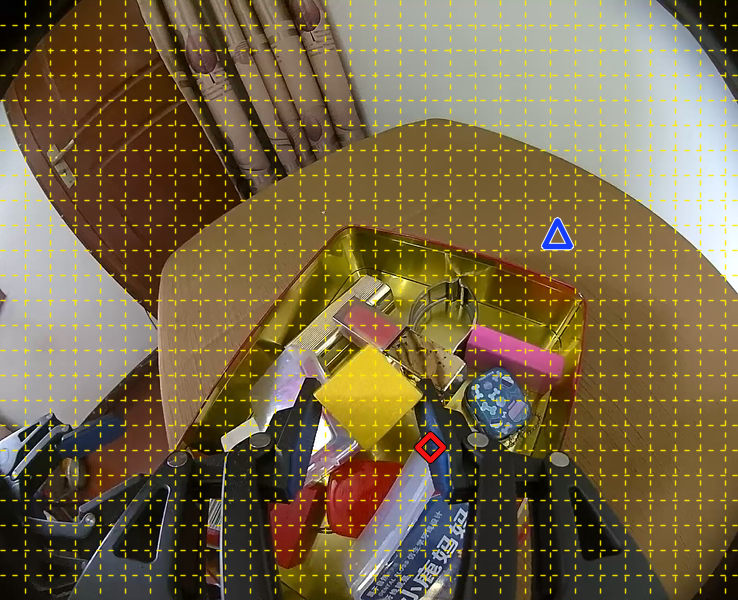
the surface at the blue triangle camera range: 0.230m
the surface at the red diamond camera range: 0.082m
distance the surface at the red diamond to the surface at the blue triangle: 0.256m
